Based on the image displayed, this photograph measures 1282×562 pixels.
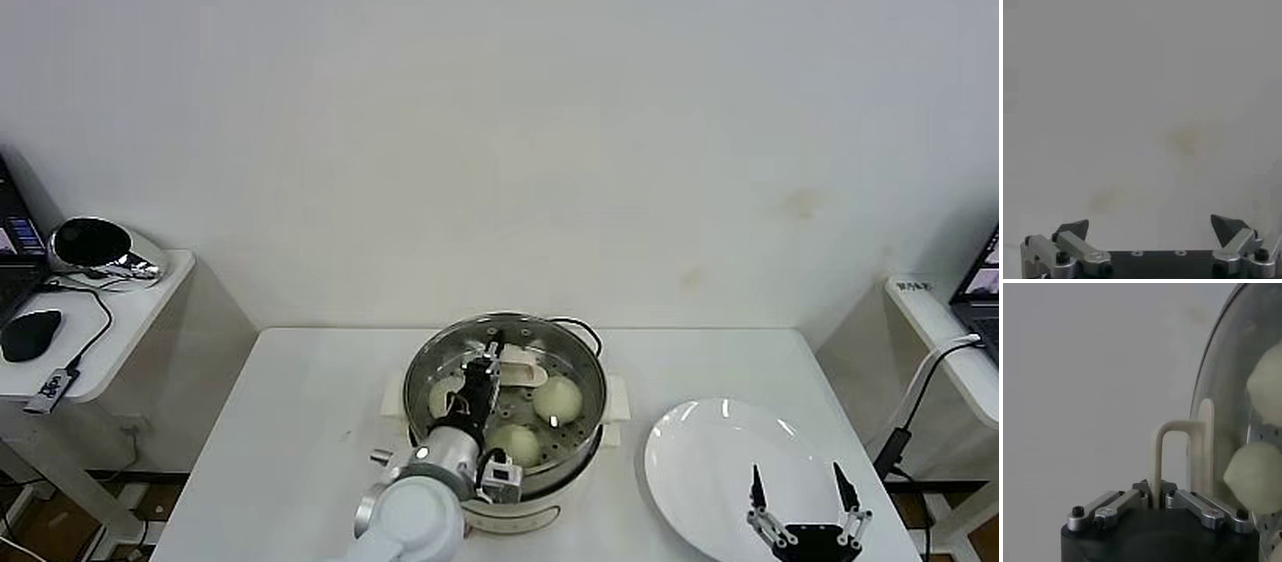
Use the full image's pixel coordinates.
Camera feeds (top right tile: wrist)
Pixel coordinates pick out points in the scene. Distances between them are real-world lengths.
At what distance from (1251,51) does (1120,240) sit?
541mm

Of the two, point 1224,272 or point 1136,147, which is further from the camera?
point 1136,147

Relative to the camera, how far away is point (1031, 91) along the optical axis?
67.1 centimetres

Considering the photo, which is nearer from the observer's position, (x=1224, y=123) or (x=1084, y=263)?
(x=1084, y=263)

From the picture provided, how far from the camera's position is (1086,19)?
682 mm

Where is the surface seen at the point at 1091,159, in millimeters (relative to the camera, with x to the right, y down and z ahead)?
(-115, 46, 674)

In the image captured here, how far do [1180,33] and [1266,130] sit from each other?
308 mm

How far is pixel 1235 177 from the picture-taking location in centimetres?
71.9

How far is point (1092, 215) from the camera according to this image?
2.193ft

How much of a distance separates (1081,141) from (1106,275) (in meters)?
0.544

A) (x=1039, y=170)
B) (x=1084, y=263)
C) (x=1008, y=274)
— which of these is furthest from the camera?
(x=1039, y=170)

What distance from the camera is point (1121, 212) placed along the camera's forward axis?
0.679m

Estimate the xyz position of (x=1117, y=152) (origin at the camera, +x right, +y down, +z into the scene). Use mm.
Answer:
(-58, 29, 681)

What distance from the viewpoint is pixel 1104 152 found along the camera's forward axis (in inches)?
26.70

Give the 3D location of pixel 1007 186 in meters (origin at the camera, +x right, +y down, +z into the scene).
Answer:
(-0.294, 0.104, 0.647)

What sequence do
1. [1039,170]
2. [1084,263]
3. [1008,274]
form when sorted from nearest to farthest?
[1084,263]
[1008,274]
[1039,170]

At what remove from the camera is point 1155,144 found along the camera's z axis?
693 millimetres

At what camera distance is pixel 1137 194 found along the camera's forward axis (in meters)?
0.685

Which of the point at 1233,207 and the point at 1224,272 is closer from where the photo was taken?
the point at 1224,272

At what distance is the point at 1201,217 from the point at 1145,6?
0.501m

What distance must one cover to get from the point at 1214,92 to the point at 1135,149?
0.230m

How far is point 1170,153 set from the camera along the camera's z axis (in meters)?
0.697

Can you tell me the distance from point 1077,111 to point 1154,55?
216mm
